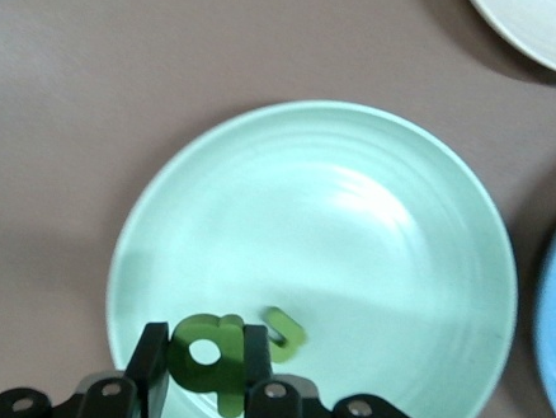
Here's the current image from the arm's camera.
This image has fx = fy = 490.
The z-distance from the camera to point (x=523, y=94) is 27.1 cm.
The actual distance between point (x=523, y=94) and point (x=371, y=127) is close to 9.5 cm.
In camera coordinates, point (x=94, y=158) has a depth of 24.2 cm.
The distance from the camera to point (x=290, y=244) is 25.9 cm.
Point (x=94, y=178) has a depth from the camera of 24.3 cm.
The segment joining point (x=94, y=178) and point (x=139, y=281) has a length of 5.7 cm.
The segment joining point (x=94, y=158) and point (x=477, y=346) has a length of 21.9 cm.
